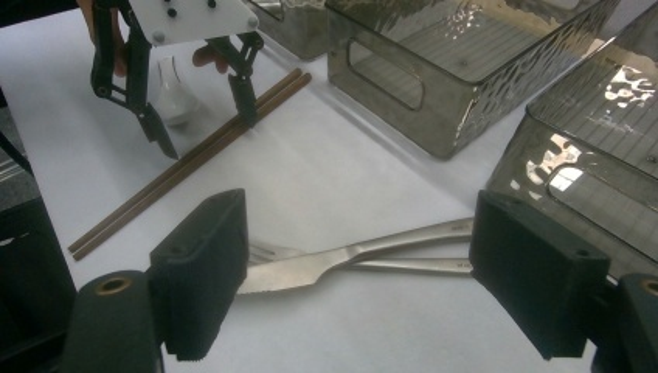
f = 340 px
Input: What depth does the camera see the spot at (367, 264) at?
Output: 21.6 cm
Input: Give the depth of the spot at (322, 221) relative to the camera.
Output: 24.4 cm
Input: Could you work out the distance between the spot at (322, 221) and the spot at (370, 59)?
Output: 17.9 cm
